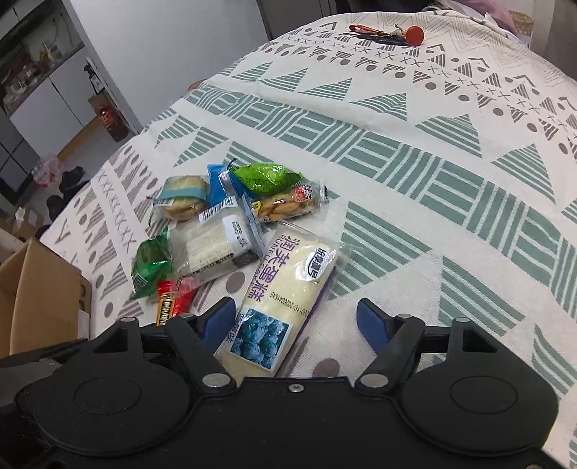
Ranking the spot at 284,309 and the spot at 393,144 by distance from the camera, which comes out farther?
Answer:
My answer is the spot at 393,144.
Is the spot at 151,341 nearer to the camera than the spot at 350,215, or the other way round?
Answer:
The spot at 151,341 is in front.
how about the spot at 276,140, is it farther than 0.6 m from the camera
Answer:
no
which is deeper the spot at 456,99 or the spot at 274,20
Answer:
That's the spot at 274,20.
